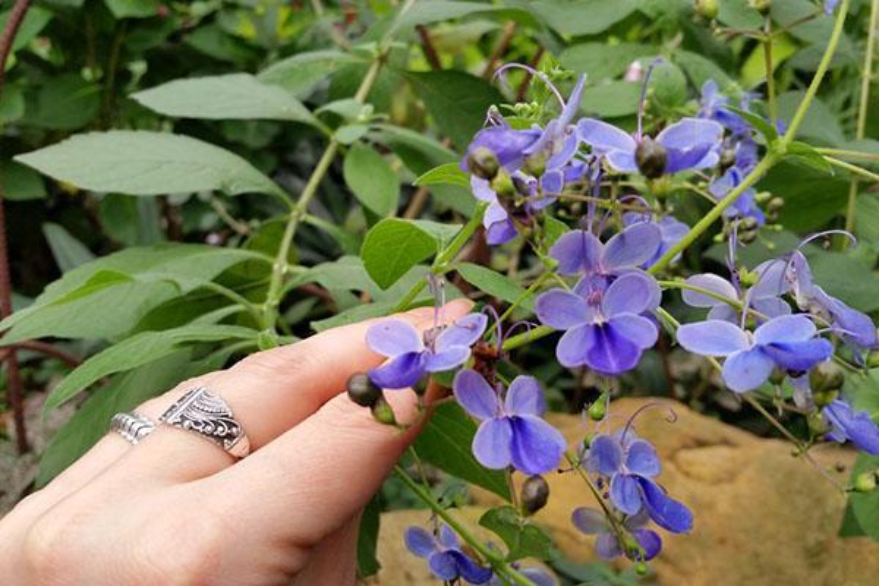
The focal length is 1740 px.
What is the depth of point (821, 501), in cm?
68.2
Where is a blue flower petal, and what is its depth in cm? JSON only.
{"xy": [535, 444], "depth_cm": 36.9}
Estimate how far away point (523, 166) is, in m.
0.368
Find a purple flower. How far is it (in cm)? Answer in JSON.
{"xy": [758, 347], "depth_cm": 36.3}
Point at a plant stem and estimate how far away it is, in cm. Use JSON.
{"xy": [715, 211], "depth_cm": 37.8}
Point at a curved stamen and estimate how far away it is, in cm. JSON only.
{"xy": [533, 73], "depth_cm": 40.4}
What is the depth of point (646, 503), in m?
0.408
